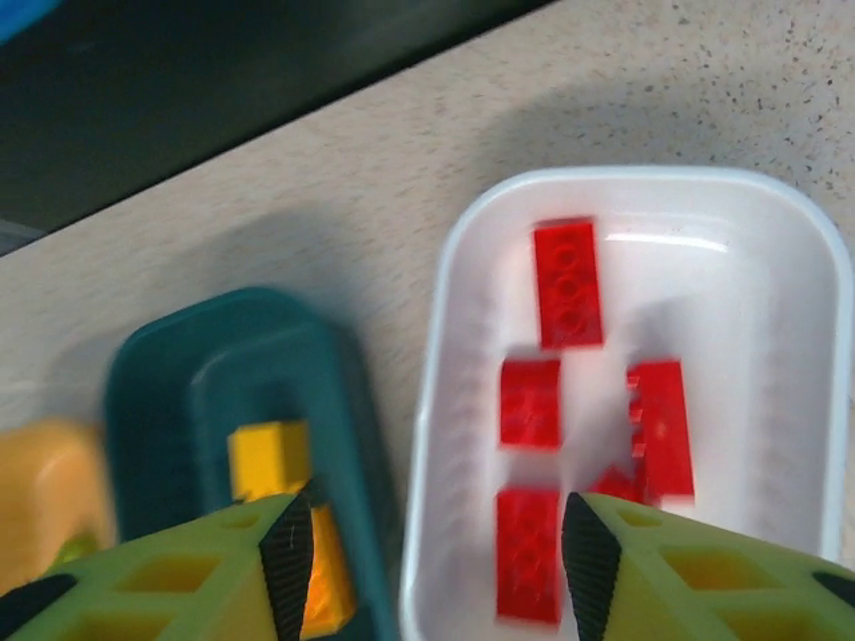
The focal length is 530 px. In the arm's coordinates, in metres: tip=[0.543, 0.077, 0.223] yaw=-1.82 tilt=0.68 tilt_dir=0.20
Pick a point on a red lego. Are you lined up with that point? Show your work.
Red lego: pixel (565, 253)
Spot straight below the gripper: (557, 443)
Offset right in the picture ≈ 0.009 m
Offset up in the picture ≈ 0.096 m
Picture right, in the arm's axes = (cos(yaw), sin(yaw)) = (cos(-1.82), sin(-1.82)) = (-0.247, -0.969)
Picture up, in the arm's axes = (-sin(yaw), cos(yaw)) = (0.969, -0.247)
Move = offset right × picture right + offset up × picture up = 0.009 × (-0.247, -0.969) + 0.096 × (0.969, -0.247) = (0.091, -0.032) m
Target = tip + move = (0.543, 0.077) + (0.091, -0.032) = (0.634, 0.045) m
Distance to move = √(0.091² + (-0.032)²) = 0.096 m
Lined up (within 0.02 m)? 0.096 ≥ 0.02, so no
